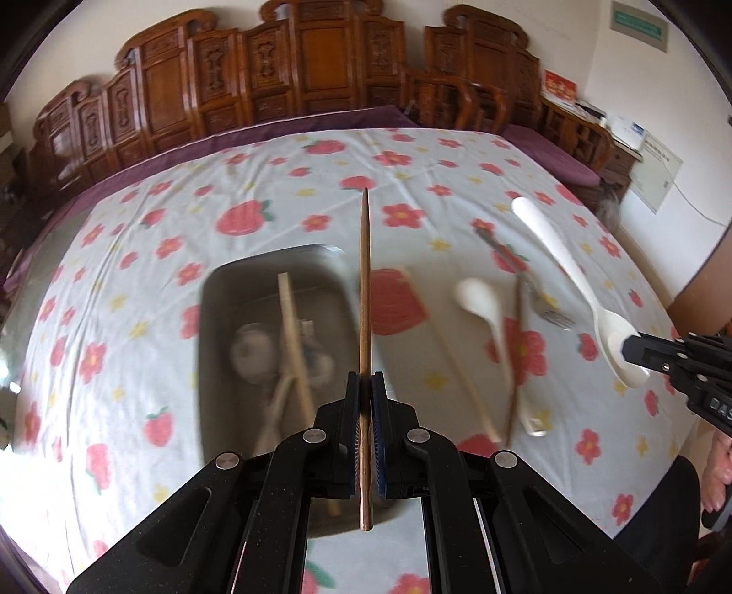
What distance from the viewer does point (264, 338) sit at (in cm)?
21.0

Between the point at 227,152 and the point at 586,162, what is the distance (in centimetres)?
144.2

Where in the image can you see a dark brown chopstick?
[365,283]

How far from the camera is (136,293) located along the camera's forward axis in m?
0.263

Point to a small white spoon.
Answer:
[485,315]

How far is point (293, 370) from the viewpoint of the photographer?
21.4 cm

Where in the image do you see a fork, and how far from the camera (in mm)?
[526, 279], 289 mm

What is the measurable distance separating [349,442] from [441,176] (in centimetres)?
44.6

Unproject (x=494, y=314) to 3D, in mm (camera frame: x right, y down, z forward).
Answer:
(116, 3, 234)

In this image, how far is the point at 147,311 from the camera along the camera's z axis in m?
0.249

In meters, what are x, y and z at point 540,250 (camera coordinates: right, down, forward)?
(0.236, -0.083, 0.322)

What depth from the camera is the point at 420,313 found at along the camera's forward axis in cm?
25.8

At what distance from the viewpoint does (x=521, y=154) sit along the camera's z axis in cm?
53.8

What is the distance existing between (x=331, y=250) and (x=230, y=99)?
1.141 meters

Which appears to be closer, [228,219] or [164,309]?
[164,309]

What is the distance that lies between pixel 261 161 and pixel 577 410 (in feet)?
1.947

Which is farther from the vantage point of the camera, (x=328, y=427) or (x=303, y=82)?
(x=303, y=82)

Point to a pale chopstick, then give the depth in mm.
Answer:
(453, 358), 230 mm

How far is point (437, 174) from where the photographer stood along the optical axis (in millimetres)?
417

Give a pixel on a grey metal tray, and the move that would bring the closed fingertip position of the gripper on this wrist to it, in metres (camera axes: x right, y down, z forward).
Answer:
(220, 283), offset (-0.123, -0.058, 0.086)

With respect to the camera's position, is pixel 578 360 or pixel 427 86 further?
pixel 427 86

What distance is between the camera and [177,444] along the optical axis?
0.575 ft
